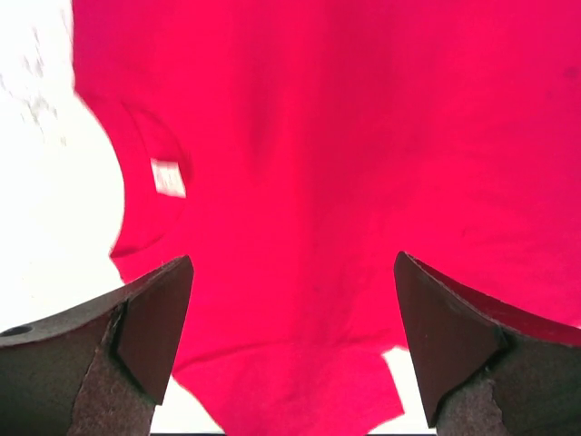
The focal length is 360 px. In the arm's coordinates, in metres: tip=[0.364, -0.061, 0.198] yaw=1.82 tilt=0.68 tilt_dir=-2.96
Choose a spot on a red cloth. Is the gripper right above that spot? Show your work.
Red cloth: at (341, 133)
Spot straight below the gripper: (282, 199)
Gap right in the image: about 0.053 m
Gap up in the image: about 0.059 m
Image right, in the arm's axes = (cos(yaw), sin(yaw)) = (cos(1.82), sin(1.82)) = (-0.247, 0.969)
Image up, in the arm's axes = (-sin(yaw), cos(yaw)) = (-0.969, -0.247)
Move = gap right * image right + gap up * image up = 0.053 * (-0.247, 0.969) + 0.059 * (-0.969, -0.247) = (-0.070, 0.037) m
Target = tip + move = (0.364, -0.061) + (-0.070, 0.037) = (0.294, -0.024) m
Length of the move = sqrt((-0.070)^2 + 0.037^2) = 0.079 m
Lined up (within 0.02 m)? 0.079 >= 0.02, so no
